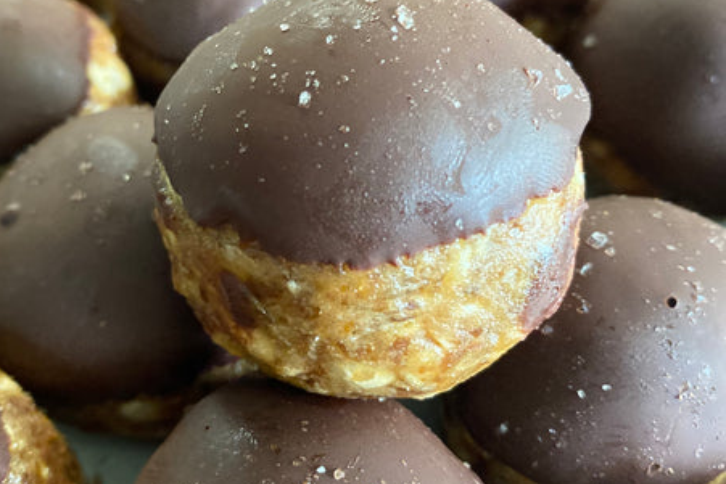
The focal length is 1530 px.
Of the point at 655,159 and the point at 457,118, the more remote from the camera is the point at 655,159.
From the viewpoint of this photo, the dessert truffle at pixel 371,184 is 13.4 centimeters away.
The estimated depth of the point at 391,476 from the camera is 14.0 centimeters.
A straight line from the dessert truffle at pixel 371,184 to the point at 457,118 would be 1.0 centimeters long.
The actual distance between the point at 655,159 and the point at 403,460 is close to 5.6 centimeters.
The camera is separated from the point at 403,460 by 14.1 centimeters.
